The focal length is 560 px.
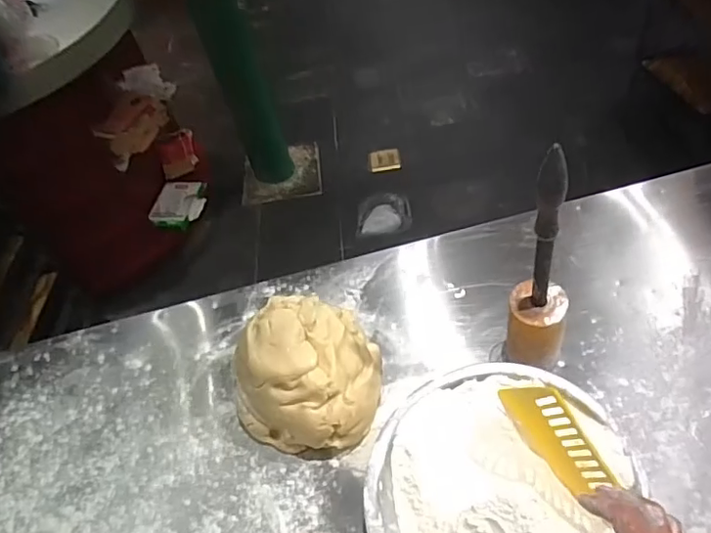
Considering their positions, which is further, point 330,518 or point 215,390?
point 215,390

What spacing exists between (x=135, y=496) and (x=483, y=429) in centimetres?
43.0

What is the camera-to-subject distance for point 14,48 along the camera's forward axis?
4.599 feet

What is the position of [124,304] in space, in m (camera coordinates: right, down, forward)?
(-0.717, 0.121, 1.837)

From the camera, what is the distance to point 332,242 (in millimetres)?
2027

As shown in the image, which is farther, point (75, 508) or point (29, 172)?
point (29, 172)

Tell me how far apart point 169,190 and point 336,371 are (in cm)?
166.7

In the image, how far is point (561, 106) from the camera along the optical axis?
7.749 ft

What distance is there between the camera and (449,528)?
1.840 ft

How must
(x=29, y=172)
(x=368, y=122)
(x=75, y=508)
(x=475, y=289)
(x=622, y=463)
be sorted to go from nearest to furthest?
(x=622, y=463) → (x=75, y=508) → (x=475, y=289) → (x=29, y=172) → (x=368, y=122)

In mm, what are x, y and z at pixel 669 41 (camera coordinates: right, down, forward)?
(1169, -839, 1966)

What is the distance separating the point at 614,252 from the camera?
33.16 inches

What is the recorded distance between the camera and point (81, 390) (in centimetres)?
82.6

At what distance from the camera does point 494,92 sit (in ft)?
8.000

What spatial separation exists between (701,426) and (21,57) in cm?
160.2

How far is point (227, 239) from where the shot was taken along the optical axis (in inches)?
80.66

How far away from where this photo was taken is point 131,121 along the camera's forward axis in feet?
5.941

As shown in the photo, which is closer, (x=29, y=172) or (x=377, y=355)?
(x=377, y=355)

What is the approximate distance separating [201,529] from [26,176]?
121.3 centimetres

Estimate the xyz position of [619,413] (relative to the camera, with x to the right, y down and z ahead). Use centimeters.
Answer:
(33.1, 18.4, 66.3)

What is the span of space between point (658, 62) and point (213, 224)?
1.805m

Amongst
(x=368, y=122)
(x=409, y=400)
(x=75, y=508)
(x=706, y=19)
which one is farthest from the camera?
(x=368, y=122)

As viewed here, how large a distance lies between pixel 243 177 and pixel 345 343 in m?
1.814
